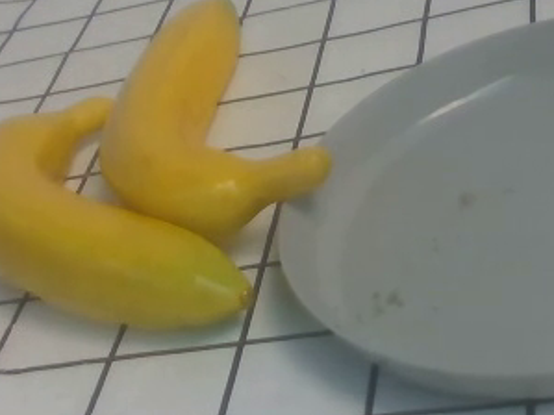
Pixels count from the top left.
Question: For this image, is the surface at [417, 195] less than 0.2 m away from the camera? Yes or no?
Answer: no

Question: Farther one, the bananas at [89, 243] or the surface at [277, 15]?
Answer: That would be the surface at [277, 15].

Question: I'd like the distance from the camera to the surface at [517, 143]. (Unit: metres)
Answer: 0.409 m from the camera.

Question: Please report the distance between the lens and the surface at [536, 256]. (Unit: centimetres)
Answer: Depth: 35.7 cm.

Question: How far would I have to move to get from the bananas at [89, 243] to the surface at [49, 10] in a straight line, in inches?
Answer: Somewhere around 11.8 in.

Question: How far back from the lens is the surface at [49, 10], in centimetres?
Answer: It's about 65.9 cm away.

